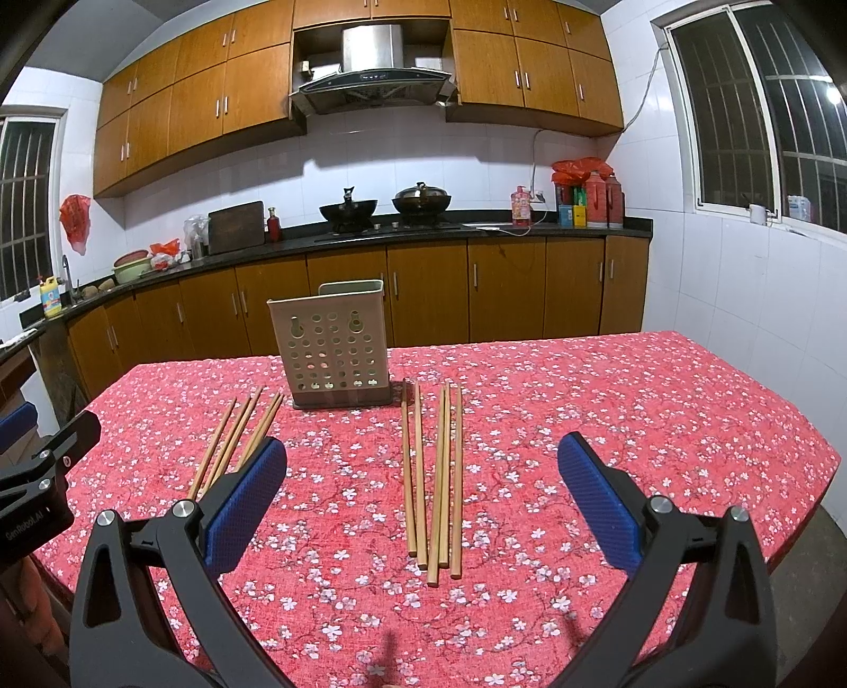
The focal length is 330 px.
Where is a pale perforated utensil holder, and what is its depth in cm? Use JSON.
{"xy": [331, 335], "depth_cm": 36.6}
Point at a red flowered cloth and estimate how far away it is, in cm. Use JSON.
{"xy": [327, 588], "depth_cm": 17.5}
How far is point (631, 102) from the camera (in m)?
1.328
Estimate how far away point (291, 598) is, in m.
0.163
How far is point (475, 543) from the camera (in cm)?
21.2
